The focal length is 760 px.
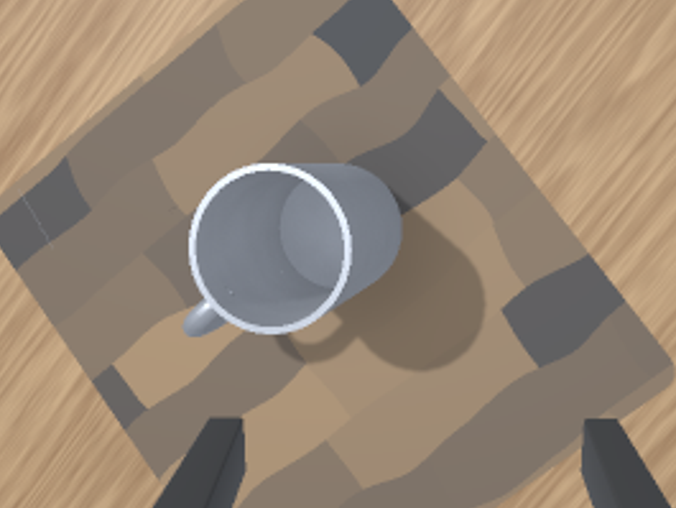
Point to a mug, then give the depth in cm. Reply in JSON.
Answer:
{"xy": [289, 243], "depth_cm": 43.9}

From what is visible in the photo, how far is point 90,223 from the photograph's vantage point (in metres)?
0.477

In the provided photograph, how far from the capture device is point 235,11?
437 mm

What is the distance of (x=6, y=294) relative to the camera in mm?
498

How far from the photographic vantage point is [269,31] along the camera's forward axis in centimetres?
43.2

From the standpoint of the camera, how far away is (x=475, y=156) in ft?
1.338

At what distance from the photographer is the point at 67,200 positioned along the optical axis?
47.9 centimetres

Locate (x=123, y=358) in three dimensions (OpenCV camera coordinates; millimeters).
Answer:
(-125, 60, 480)

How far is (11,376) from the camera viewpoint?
0.503m

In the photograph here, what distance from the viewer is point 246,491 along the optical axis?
1.533ft
